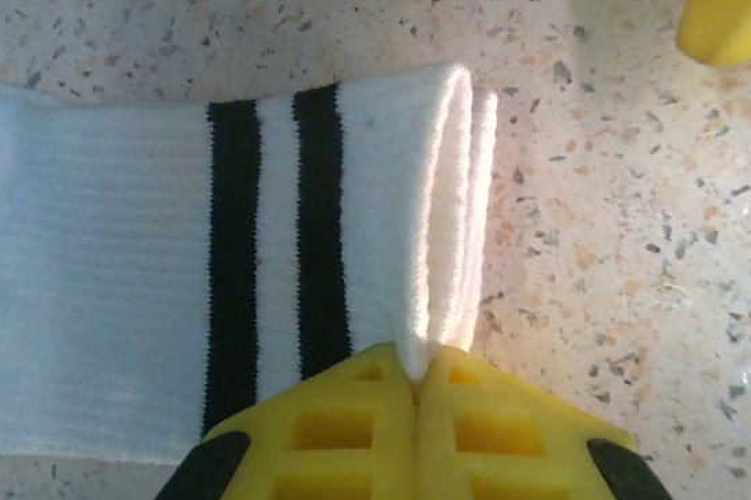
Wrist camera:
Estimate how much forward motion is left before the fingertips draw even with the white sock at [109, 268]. 2.3 centimetres
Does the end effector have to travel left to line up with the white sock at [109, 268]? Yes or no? yes
